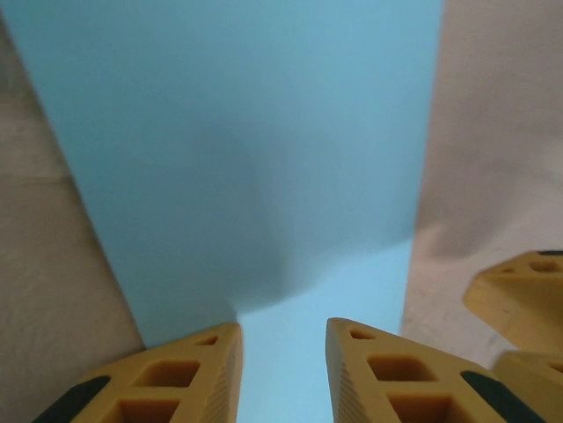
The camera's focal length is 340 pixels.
farther item, point x=79, y=51 vs point x=512, y=225: point x=512, y=225
lens-to-point x=315, y=14 distance: 7.1 cm
relative depth point x=491, y=129 wrt point x=126, y=359: 6.8 cm
point x=512, y=225 to point x=315, y=14 straight line: 19.6 cm
